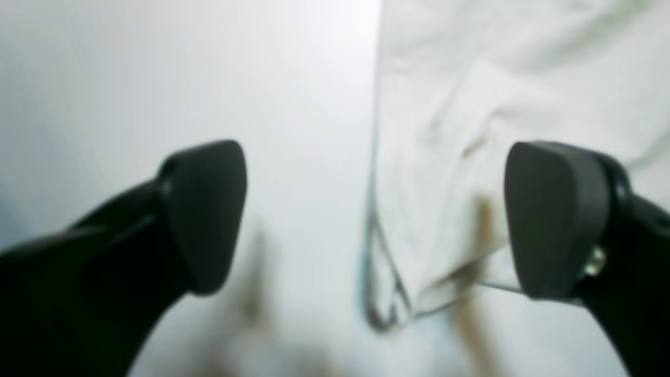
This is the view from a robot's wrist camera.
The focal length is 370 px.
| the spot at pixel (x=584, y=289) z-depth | 0.07 m |
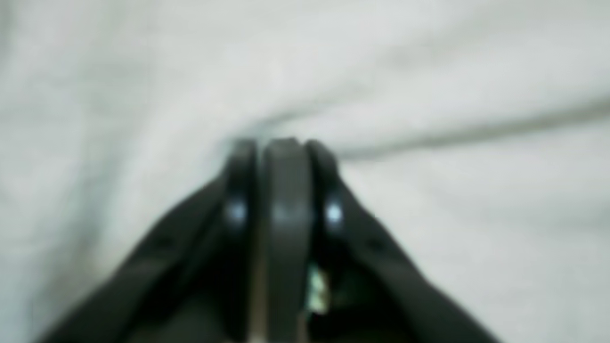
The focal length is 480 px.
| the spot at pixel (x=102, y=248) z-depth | 0.12 m |
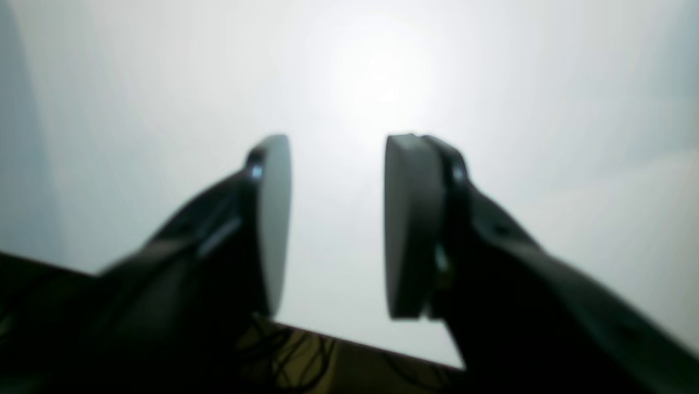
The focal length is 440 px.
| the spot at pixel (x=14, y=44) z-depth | 0.26 m |
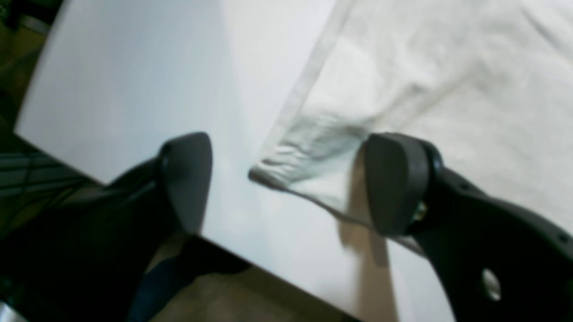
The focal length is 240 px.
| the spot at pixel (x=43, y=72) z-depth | 0.14 m |
